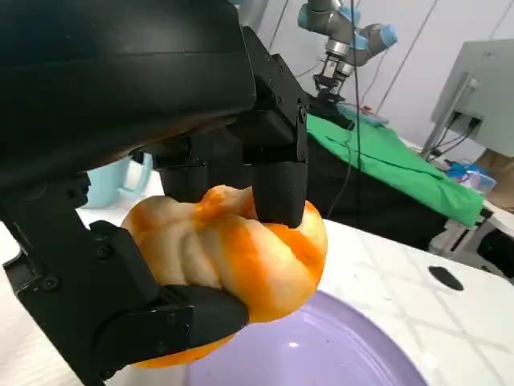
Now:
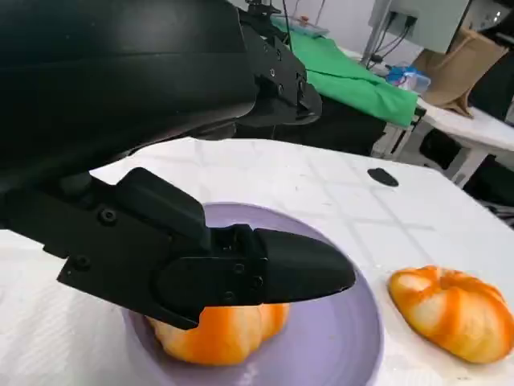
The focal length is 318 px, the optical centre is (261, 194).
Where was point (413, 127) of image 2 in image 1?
[477, 227]
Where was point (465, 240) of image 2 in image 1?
out of view
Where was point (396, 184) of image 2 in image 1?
[460, 288]
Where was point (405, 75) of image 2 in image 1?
[467, 172]
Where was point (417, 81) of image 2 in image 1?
[480, 181]
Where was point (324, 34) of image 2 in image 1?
[385, 123]
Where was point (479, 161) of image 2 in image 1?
out of view
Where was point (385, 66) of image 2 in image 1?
[445, 160]
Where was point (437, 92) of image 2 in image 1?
[502, 194]
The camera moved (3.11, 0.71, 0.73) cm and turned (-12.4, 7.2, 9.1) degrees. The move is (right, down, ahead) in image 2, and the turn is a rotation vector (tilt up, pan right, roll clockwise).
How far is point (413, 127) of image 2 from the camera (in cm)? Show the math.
In image 1: (477, 227)
Lens distortion: small
Corrected for the turn = (477, 227) rotated by (12.4, -7.2, -9.1) degrees = (422, 129)
Shift in x = 422 − 413 = 9 px, too small to triangulate
Depth ≈ 80.6 cm
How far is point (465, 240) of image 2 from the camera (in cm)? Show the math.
In image 1: out of view, so can't triangulate
Depth ≈ 46.1 cm
